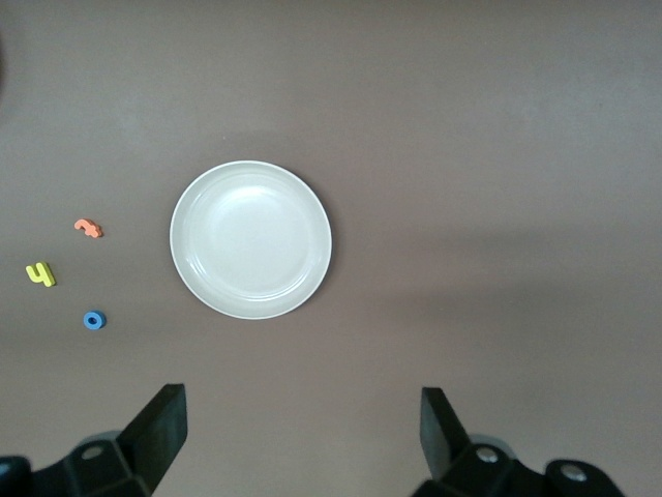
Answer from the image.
Is the breadth of the beige plate smaller than 37 centimetres? (yes/no) Yes
Estimate the camera's range to the beige plate. Use a full sentence. Relative to the camera, the beige plate sits at a depth of 51.3 centimetres.
